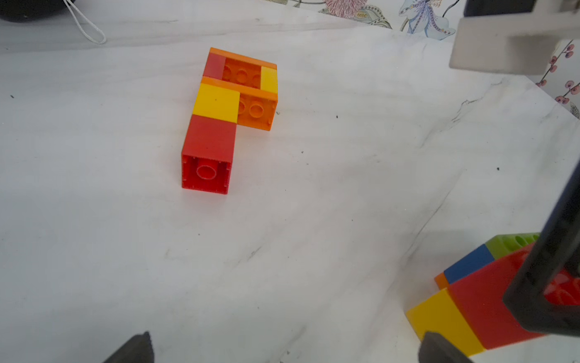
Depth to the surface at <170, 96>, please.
251 mm

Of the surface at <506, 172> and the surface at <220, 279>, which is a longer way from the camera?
the surface at <506, 172>

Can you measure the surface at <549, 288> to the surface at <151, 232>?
195 mm

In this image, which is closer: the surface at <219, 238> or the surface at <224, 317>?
the surface at <224, 317>

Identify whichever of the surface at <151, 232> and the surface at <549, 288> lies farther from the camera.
the surface at <151, 232>

